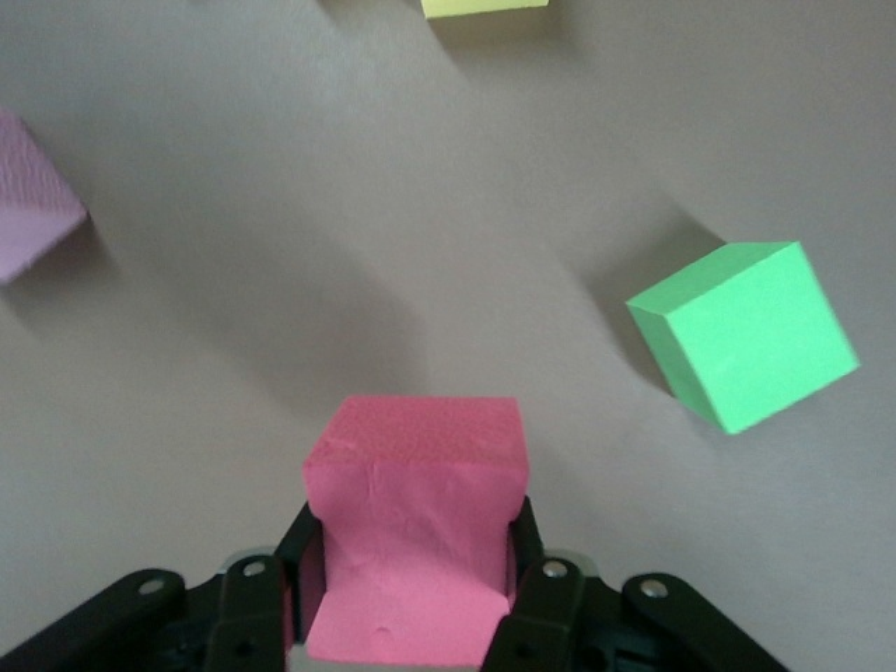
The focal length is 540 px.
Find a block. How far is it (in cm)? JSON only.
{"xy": [745, 336], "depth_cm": 22.2}
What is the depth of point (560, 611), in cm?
9.9
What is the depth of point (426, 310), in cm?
28.6
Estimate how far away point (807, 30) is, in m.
0.260
